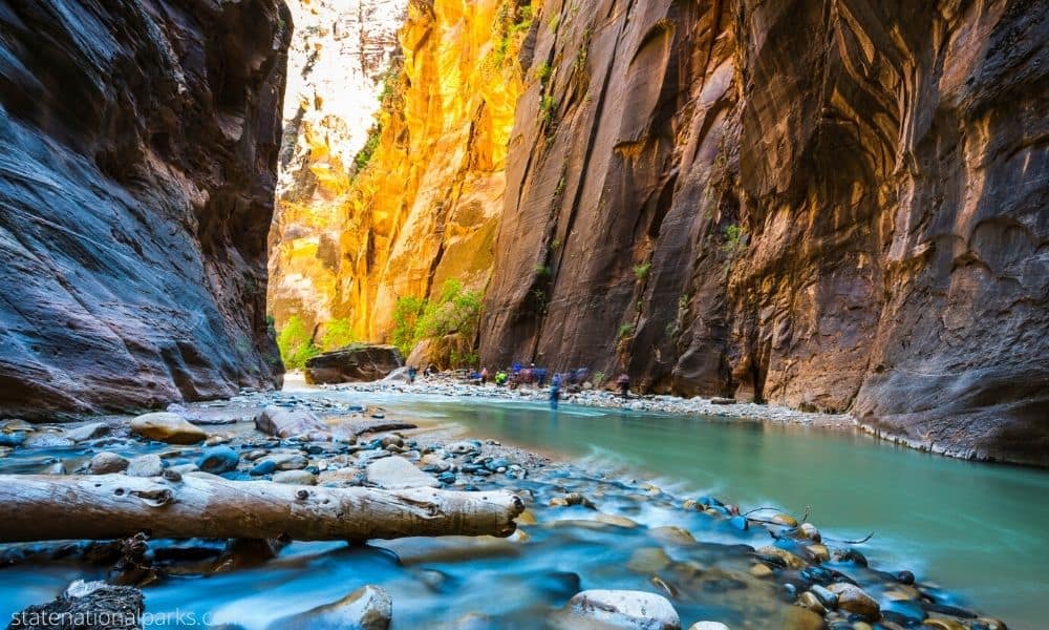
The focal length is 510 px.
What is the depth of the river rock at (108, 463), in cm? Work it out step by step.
Edges: (88, 465), (128, 461)
True span ≈ 23.4 cm
Span in pixels = √((128 - 88)² + (465 - 461)²) = 40 px
Depth = focal length × true span / span in pixels = 510 × 23.4 / 40 = 298.4 cm
